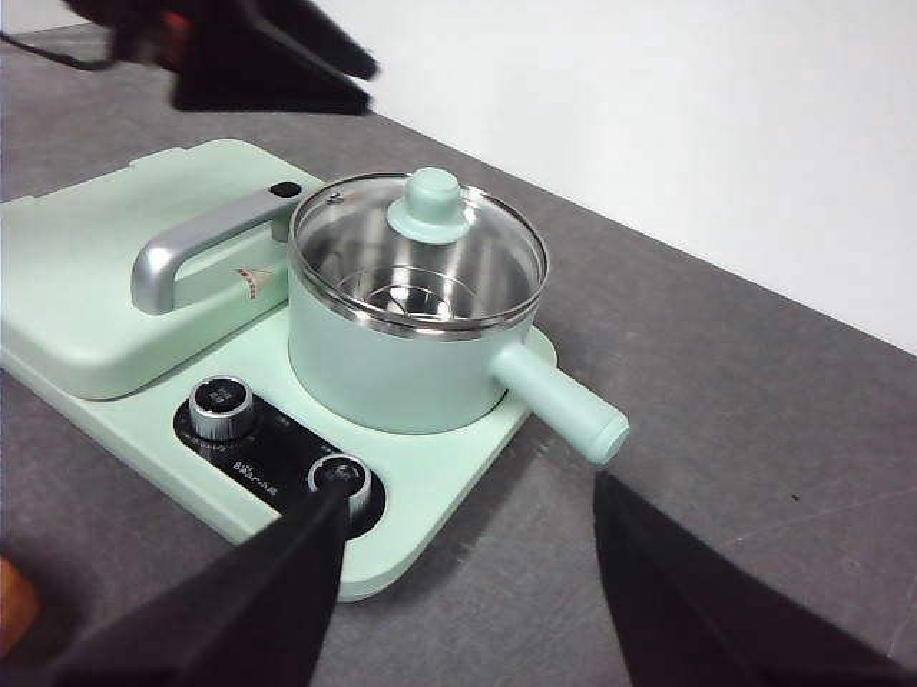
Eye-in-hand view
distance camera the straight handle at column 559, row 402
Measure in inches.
14.0 inches.
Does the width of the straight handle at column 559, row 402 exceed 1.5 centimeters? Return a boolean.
True
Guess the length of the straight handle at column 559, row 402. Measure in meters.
0.084 meters.
